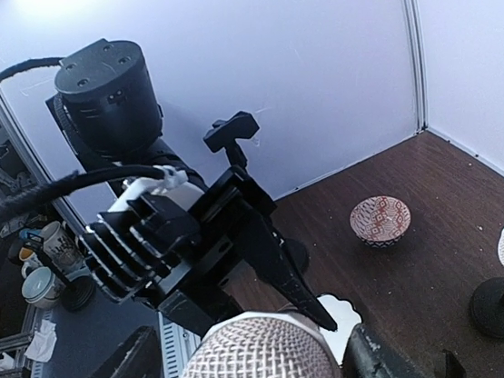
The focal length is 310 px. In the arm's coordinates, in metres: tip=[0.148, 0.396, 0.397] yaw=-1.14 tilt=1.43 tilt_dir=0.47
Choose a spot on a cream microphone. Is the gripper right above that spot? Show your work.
Cream microphone: at (256, 354)
Where the gripper would land: (251, 342)
Error right in the image ≈ 0.007 m
Error up in the image ≈ -0.015 m
Image right, in the arm's axes = (cos(yaw), sin(yaw)) = (cos(-1.14), sin(-1.14)) = (0.418, -0.909)
Image up, in the arm's axes = (-sin(yaw), cos(yaw)) = (0.909, 0.418)
Move = error right × image right + error up × image up = 0.007 × (0.418, -0.909) + (-0.015) × (0.909, 0.418) = (-0.011, -0.013) m
Target = tip + move = (0.148, 0.396) + (-0.011, -0.013) = (0.137, 0.383) m
Length of the move = √((-0.011)² + (-0.013)²) = 0.017 m
Lined up (within 0.02 m)? 0.017 < 0.02, so yes
